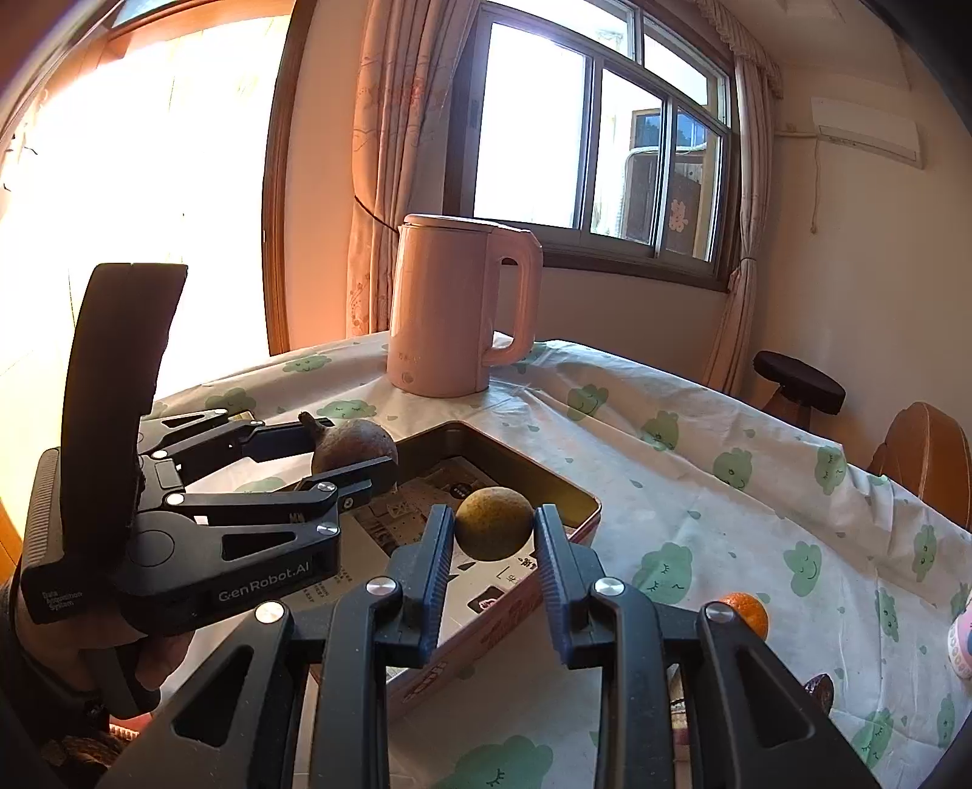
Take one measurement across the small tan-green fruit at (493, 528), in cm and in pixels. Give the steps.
Real size ≈ 2.5 cm
Edge pixels: (493, 487), (493, 560)
Size in the image = 560 - 487 = 73 px
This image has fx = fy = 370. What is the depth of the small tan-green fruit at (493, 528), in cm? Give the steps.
Depth = focal length × real size / size in the image = 370 × 2.5 / 73 = 12.7 cm
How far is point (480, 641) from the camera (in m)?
0.16
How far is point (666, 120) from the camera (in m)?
1.25
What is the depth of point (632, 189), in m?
1.41
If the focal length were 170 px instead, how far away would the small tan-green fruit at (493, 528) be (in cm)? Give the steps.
Depth = focal length × real size / size in the image = 170 × 2.5 / 73 = 5.8 cm
